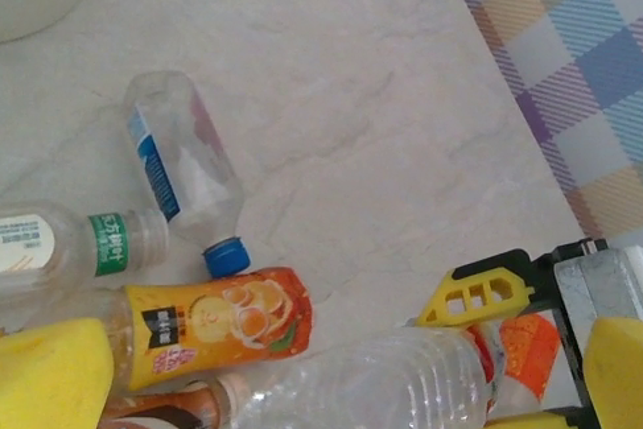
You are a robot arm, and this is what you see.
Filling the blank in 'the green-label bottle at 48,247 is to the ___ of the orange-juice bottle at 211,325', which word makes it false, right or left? Right.
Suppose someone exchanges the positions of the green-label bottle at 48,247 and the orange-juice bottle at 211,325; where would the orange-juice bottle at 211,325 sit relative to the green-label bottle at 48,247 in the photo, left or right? Left.
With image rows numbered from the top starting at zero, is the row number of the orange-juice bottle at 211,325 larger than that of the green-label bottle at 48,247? Yes.
